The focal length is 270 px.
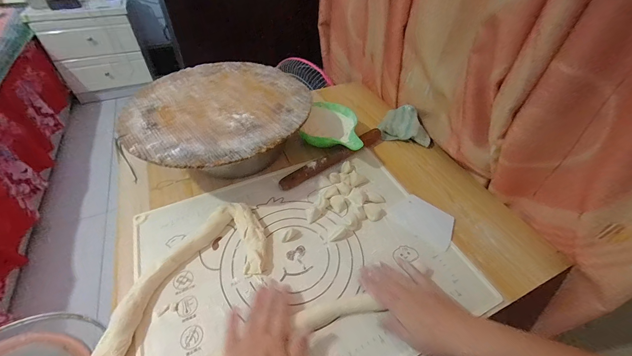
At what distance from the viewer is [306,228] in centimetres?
49.5

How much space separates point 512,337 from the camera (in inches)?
12.27

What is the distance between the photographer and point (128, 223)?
1.641 ft

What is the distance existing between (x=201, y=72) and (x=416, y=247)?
598 mm

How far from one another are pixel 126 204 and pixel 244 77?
1.178 ft

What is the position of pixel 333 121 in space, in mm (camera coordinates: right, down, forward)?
(42, -138, 667)

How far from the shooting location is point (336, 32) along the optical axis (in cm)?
88.1

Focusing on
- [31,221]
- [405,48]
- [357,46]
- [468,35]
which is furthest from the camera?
[31,221]

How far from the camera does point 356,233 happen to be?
0.49m

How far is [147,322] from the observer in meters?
0.39

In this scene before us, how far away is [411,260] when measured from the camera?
0.45 metres

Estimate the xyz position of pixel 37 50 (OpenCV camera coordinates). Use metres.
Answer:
(-1.429, -0.650, 1.392)

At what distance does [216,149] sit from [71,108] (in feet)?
5.91

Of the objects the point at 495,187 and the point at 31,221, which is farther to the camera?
the point at 31,221

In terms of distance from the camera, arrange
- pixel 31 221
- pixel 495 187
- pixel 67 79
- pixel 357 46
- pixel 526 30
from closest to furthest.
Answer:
pixel 526 30
pixel 495 187
pixel 357 46
pixel 31 221
pixel 67 79

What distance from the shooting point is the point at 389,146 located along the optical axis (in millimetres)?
653

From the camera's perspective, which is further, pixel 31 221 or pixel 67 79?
pixel 67 79

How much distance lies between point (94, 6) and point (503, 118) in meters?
1.98

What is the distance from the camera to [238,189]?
21.87 inches

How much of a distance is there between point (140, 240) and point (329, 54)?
81.2 cm

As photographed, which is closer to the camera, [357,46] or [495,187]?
[495,187]

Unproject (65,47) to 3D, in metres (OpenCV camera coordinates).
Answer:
(-1.363, -0.713, 1.481)

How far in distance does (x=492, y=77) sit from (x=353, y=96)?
0.42 m
